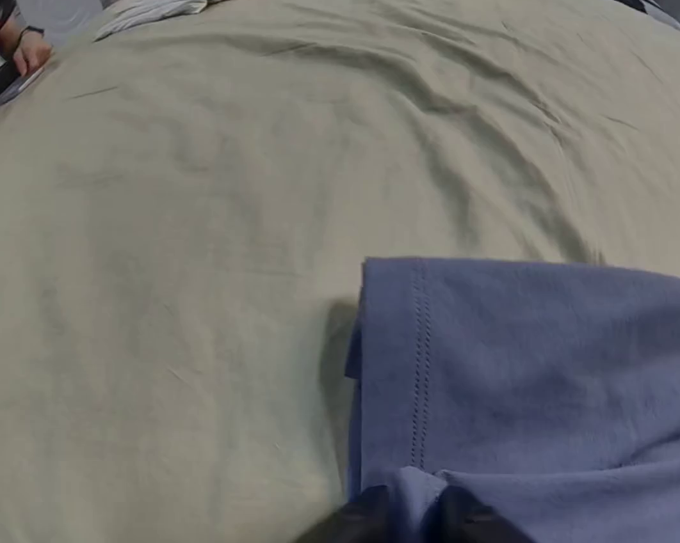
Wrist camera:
- Need depth of the shirt @ (601,413) from the camera.
(a) 49 mm (b) 100 mm
- b
- Quick one: depth of the surface at (529,235)?
(a) 101 mm (b) 159 mm
- b
- Which of the two, the surface at (196,160) or the surface at (237,258), is further from the camera?
(a) the surface at (196,160) (b) the surface at (237,258)
- a
- Guess how far the surface at (463,65) is from the lens.
(a) 254 mm (b) 598 mm (c) 390 mm (d) 166 mm
- a
- How far into the scene is the surface at (374,391), counting from the camera?
(a) 37 mm (b) 113 mm (c) 65 mm (d) 197 mm
- b
- Tell me whether the surface at (323,49) is closer to the camera than the surface at (378,153).
(a) No (b) Yes
- a
- The shirt @ (601,413) from the surface at (196,160), distance?
(a) 1067 mm (b) 241 mm (c) 115 mm (d) 508 mm
- b
